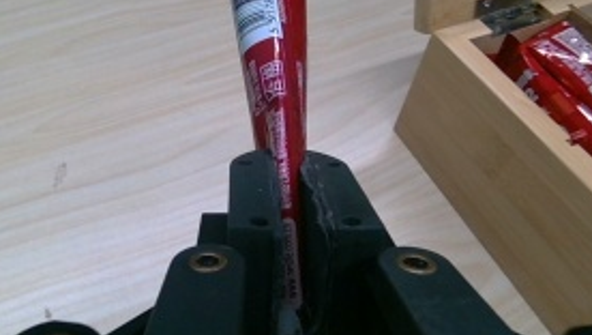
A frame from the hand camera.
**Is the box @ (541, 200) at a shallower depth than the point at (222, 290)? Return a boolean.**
false

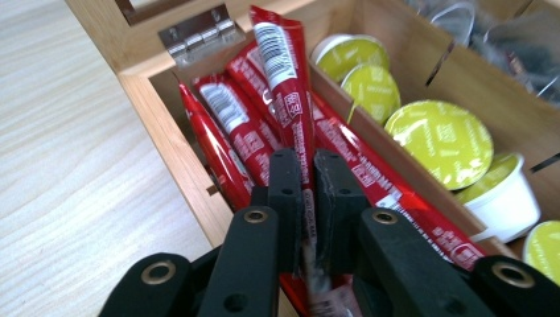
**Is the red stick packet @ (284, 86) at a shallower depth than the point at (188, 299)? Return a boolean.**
false

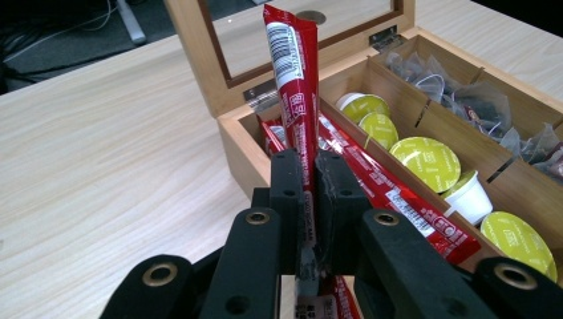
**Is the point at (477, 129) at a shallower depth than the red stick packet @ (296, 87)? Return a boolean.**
false

